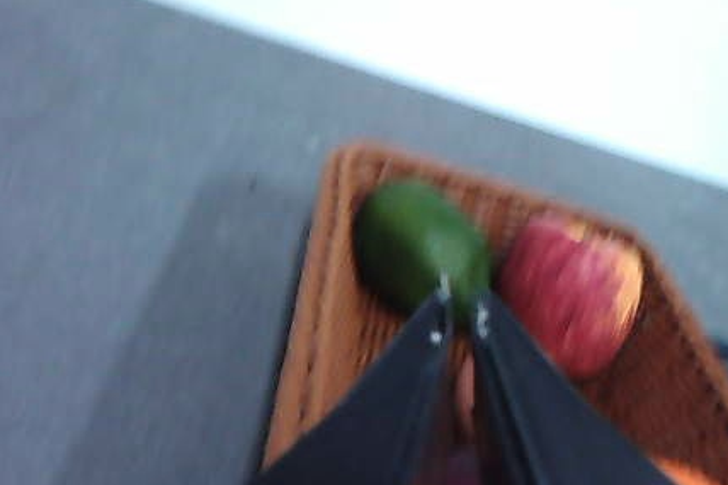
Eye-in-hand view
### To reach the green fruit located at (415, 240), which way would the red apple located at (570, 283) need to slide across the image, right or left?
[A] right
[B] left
B

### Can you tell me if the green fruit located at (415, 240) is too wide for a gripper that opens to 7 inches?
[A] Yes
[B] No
B

